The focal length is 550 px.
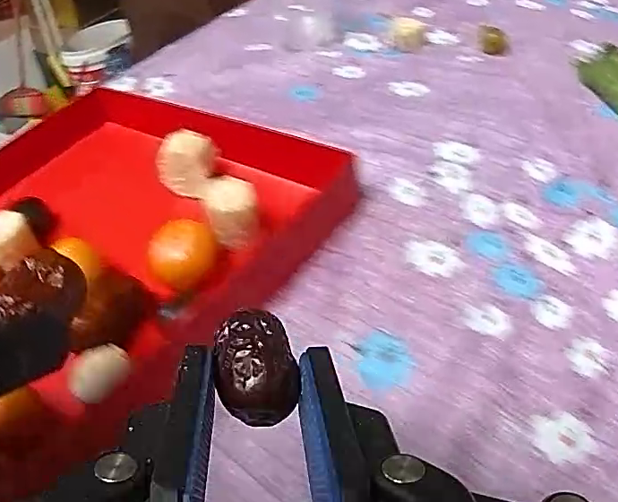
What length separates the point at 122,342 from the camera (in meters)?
0.241

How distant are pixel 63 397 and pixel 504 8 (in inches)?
20.29

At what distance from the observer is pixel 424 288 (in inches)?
10.11

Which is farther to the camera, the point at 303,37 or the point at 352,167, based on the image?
the point at 303,37

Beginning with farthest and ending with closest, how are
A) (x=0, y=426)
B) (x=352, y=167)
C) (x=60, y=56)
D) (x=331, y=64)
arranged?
(x=60, y=56), (x=331, y=64), (x=352, y=167), (x=0, y=426)

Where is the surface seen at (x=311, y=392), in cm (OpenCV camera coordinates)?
(0.1, 2.9, 10.9)

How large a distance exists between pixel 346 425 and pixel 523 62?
401 millimetres

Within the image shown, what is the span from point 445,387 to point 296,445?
0.064 metres

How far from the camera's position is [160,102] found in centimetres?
35.3

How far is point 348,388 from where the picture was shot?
8.71 inches

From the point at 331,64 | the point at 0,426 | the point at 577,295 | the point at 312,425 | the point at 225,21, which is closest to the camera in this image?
the point at 312,425

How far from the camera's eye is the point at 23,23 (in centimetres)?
199.8

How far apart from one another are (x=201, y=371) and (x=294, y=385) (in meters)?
0.021

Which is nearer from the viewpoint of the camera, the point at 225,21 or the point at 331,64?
the point at 331,64

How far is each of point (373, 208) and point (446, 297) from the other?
0.074 m

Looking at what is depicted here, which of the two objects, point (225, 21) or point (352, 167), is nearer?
point (352, 167)

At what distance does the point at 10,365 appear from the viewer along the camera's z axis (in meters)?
0.132

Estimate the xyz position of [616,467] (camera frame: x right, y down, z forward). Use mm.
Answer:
(120, 84, 176)

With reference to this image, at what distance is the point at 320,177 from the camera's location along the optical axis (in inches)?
12.03

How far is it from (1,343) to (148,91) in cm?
34.9

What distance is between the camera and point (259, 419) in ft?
0.379

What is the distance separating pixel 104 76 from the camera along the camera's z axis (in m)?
1.622

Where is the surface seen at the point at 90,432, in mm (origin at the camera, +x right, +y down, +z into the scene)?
(-80, 69, 187)
